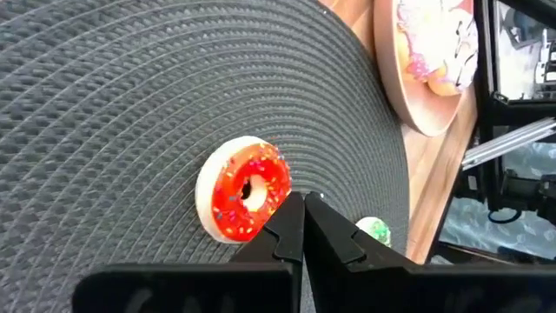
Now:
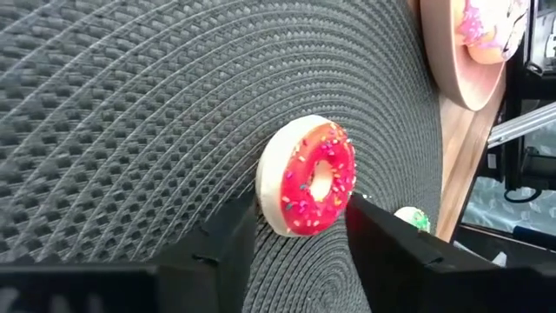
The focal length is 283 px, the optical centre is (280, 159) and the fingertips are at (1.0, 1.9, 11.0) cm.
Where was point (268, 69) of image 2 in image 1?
[222, 96]
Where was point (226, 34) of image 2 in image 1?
[185, 70]
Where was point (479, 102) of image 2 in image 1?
[439, 128]
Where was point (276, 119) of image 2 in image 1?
[231, 136]
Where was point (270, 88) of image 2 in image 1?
[225, 111]
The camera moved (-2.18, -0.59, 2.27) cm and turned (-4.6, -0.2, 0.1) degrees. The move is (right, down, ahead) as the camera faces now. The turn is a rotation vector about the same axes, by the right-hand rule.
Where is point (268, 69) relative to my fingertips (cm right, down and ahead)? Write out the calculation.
Same point in image 1: (222, 96)
Lens distortion: small
Corrected for the turn = (222, 96) rotated by (4.6, 0.2, -0.1) degrees = (222, 72)
Parallax in x = 222 − 268 = -46 px
Pixels from centre = 222 − 280 = -58 px
Depth = (focal length × move right − pixels from centre × move ahead) ÷ parallax = (283 × (-2.18) − (-58) × 2.27) ÷ (-46) = (-616.94 − (-131.66)) ÷ (-46) = -485.28 ÷ (-46) = 10.5 cm
Right of the camera = (x − centre x) × depth ÷ focal length = (268 − 280) × 10.5 ÷ 283 = -0.4 cm
Down from the camera = (y − centre y) × depth ÷ focal length = (69 − 159) × 10.5 ÷ 283 = -3.3 cm
Offset = (right, down, depth) − fingertips = (-0.4, -3.3, 10.5) − (1.0, 1.9, 11.0) = (-1.4, -5.2, -0.5) cm
Would the fingertips close on that exact spot? no
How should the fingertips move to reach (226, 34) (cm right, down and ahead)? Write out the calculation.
Same point in image 1: (185, 70)
Lens distortion: small
Corrected for the turn = (185, 70) rotated by (4.6, 0.2, -0.1) degrees = (183, 45)
Parallax in x = 183 − 226 = -43 px
Pixels from centre = 183 − 280 = -97 px
Depth = (focal length × move right − pixels from centre × move ahead) ÷ parallax = (283 × (-2.18) − (-97) × 2.27) ÷ (-43) = (-616.94 − (-220.19)) ÷ (-43) = -396.75 ÷ (-43) = 9.2 cm
Right of the camera = (x − centre x) × depth ÷ focal length = (226 − 280) × 9.2 ÷ 283 = -1.8 cm
Down from the camera = (y − centre y) × depth ÷ focal length = (34 − 159) × 9.2 ÷ 283 = -4.1 cm
Offset = (right, down, depth) − fingertips = (-1.8, -4.1, 9.2) − (1.0, 1.9, 11.0) = (-2.8, -6.0, -1.8) cm
Would the fingertips close on that exact spot? no
